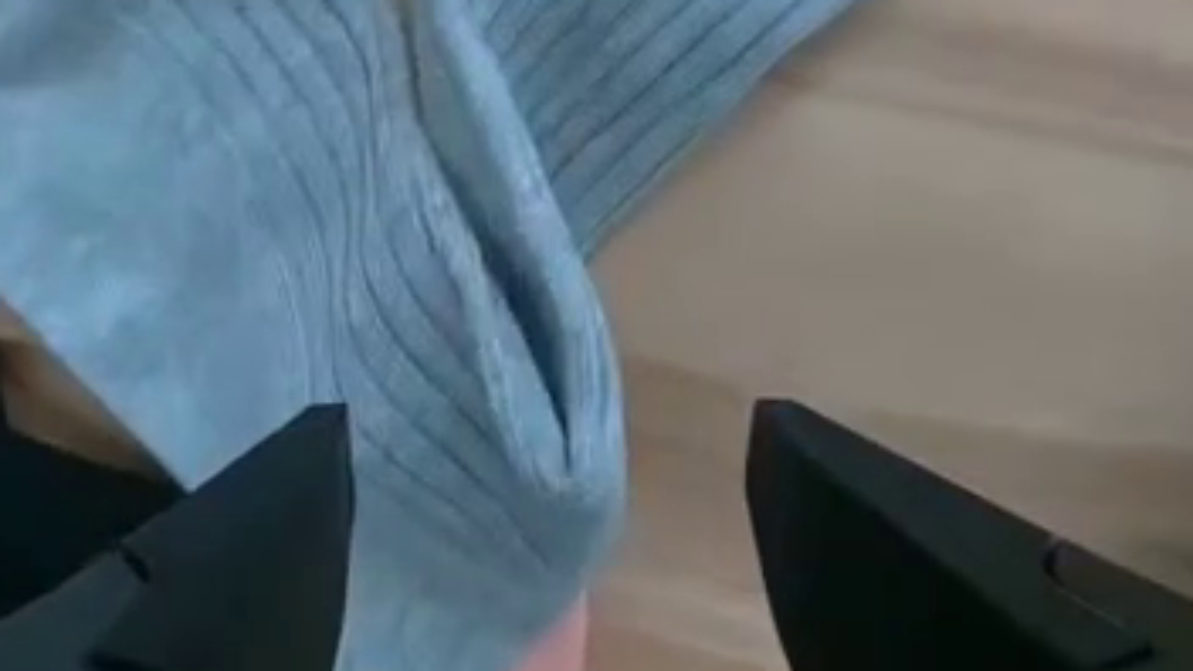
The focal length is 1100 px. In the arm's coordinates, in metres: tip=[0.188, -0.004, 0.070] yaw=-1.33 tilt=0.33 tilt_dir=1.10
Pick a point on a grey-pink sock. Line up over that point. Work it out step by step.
Grey-pink sock: pixel (344, 154)
Where the gripper would land: (644, 295)
Error right in the image ≈ -0.045 m
Error up in the image ≈ 0.025 m
Image right, in the arm's axes = (cos(yaw), sin(yaw)) = (cos(-1.33), sin(-1.33)) = (0.238, -0.971)
Image up, in the arm's axes = (-sin(yaw), cos(yaw)) = (0.971, 0.238)
Move = error right * image right + error up * image up = -0.045 * (0.238, -0.971) + 0.025 * (0.971, 0.238) = (0.014, 0.050) m
New position = tip + move = (0.188, -0.004) + (0.014, 0.050) = (0.202, 0.046) m
Distance to move = sqrt(0.014^2 + 0.050^2) = 0.052 m
Already lined up (within 0.02 m)? 0.052 >= 0.02, so no
